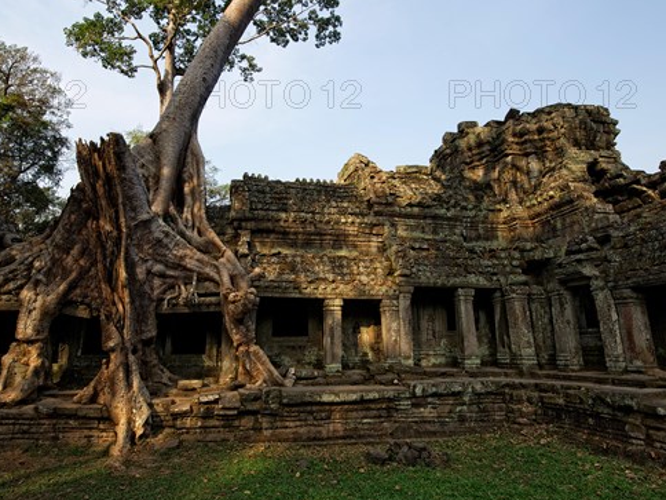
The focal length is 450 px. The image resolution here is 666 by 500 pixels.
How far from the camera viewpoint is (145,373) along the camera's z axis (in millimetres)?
7775

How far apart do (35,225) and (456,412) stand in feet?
69.4

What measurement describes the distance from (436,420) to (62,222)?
749cm

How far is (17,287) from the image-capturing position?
25.1ft

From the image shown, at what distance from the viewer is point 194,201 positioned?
10.7 metres

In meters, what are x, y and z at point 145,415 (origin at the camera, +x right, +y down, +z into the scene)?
(-2.75, 2.42, 6.50)

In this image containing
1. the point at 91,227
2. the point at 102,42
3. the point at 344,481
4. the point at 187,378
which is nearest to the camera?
the point at 344,481

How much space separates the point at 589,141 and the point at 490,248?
7042 millimetres

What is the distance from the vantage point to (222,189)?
1324 inches

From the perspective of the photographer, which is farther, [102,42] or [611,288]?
[102,42]

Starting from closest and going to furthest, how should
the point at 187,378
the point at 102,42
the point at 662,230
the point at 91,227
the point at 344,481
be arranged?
1. the point at 344,481
2. the point at 91,227
3. the point at 662,230
4. the point at 187,378
5. the point at 102,42

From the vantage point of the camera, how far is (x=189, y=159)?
37.1 feet

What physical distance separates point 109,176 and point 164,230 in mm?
1389

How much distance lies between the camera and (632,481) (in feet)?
19.0

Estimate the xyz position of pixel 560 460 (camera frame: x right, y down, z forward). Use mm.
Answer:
(3167, 2938, 6545)

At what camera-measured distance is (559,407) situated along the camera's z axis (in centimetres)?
826

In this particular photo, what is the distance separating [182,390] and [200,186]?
534 centimetres

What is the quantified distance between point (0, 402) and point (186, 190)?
5.83m

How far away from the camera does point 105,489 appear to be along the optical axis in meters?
4.97

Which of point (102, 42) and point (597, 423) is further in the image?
point (102, 42)

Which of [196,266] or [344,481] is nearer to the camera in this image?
[344,481]

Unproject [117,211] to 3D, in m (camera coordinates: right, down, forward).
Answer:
(-3.52, -0.63, 7.17)

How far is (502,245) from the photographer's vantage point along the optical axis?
44.6 ft
